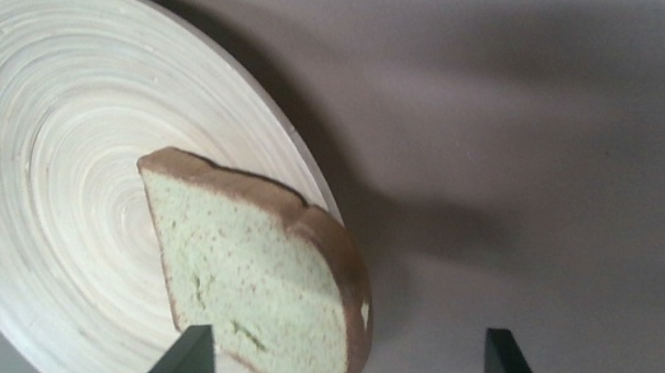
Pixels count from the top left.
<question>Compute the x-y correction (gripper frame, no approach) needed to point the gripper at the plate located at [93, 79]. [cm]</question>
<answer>Go 14.3 cm left and 9.3 cm up.</answer>
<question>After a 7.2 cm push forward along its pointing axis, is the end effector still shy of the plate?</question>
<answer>yes</answer>
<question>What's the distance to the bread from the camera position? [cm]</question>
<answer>The bread sits about 23.4 cm away.</answer>
